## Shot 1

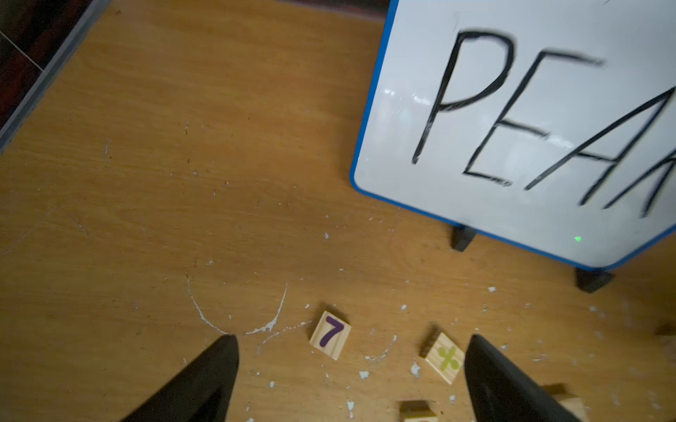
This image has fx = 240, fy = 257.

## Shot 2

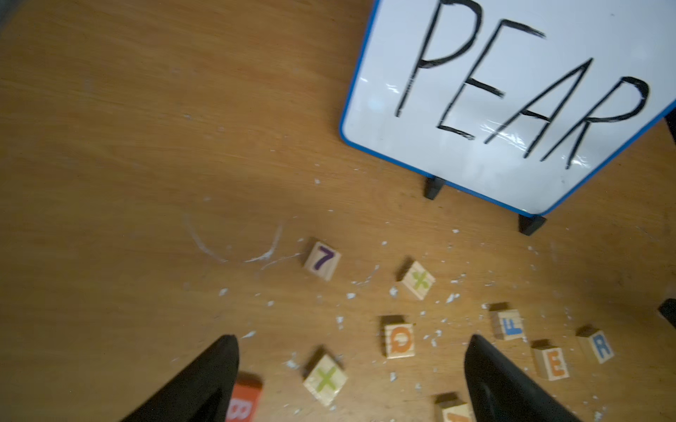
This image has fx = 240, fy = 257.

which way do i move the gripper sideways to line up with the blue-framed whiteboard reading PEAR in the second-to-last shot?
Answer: Right
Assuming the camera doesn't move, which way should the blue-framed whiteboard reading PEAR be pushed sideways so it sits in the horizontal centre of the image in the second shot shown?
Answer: Left
